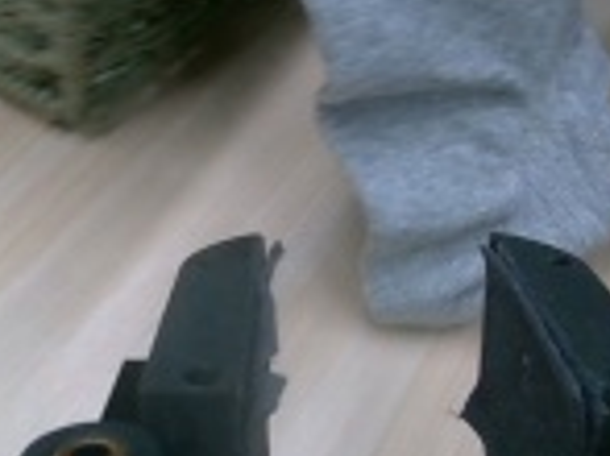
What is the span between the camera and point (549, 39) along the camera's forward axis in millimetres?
170

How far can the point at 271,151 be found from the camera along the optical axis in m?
0.220

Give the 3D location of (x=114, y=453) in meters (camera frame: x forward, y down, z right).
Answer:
(0.064, 0.016, -0.014)

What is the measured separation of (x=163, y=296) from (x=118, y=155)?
4.1 centimetres

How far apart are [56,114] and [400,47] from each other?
8.8 cm

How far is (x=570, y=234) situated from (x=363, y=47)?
0.071 meters

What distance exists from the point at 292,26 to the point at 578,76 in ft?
0.288

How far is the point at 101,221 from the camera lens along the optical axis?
19.8 cm

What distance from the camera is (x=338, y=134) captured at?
6.89 inches

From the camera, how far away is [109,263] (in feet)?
0.627

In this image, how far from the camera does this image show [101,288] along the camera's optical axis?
18.7 centimetres

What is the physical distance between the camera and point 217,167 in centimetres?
21.4

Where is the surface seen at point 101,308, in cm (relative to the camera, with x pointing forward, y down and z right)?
(18.4, 1.7, -4.2)

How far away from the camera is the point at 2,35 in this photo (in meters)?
0.200

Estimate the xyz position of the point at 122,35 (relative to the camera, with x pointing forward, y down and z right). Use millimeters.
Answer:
(204, -43, -41)

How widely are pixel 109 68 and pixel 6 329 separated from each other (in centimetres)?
6.6

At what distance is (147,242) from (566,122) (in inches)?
3.67

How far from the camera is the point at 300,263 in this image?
0.655ft
